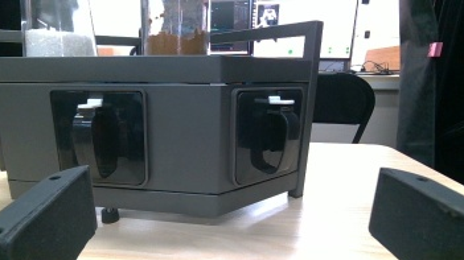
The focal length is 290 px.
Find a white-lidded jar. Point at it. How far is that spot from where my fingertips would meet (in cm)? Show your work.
Where the fingertips would meet: pixel (228, 175), depth ≈ 11.2 cm
White-lidded jar: pixel (57, 24), depth ≈ 21.0 cm
Ahead = object depth - fingertip depth = 21.0 - 11.2 = 9.8 cm
Right of the fingertips ≈ -11.8 cm
Down from the fingertips ≈ -10.5 cm
Distance = sqrt(ahead^2 + right^2 + down^2) = sqrt(9.8^2 + (-11.8)^2 + (-10.5)^2) = 18.6 cm
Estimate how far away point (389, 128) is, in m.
1.570
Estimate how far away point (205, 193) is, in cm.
18.6
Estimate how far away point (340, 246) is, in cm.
18.0
